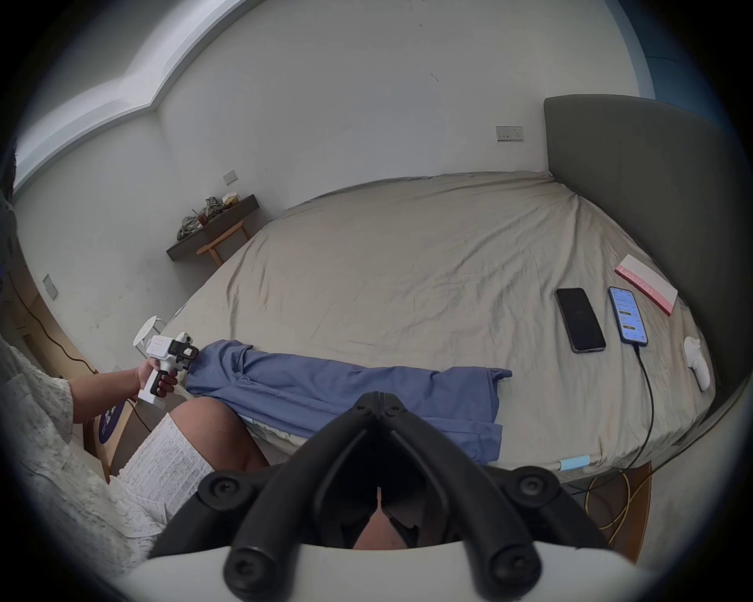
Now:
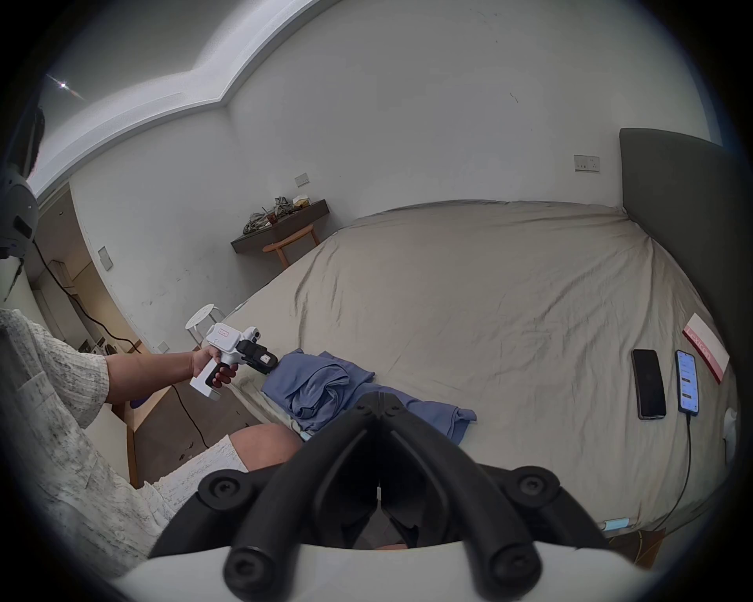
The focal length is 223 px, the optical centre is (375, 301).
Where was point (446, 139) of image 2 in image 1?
[367, 122]
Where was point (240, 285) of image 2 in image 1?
[180, 293]
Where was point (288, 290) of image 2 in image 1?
[221, 286]
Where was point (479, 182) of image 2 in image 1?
[401, 160]
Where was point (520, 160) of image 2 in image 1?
[441, 136]
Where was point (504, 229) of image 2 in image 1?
[423, 201]
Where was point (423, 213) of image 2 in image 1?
[348, 196]
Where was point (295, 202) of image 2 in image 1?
[225, 201]
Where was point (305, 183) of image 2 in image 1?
[234, 180]
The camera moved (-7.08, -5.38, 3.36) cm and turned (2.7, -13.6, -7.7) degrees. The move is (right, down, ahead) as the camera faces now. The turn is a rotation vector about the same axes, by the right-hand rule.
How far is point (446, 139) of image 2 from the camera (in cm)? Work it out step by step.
Same point in image 1: (367, 122)
Lens distortion: too large to triangulate
Estimated depth ≈ 109.8 cm
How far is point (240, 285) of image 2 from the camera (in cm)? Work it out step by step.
Same point in image 1: (180, 293)
Lens distortion: too large to triangulate
Estimated depth ≈ 215.1 cm
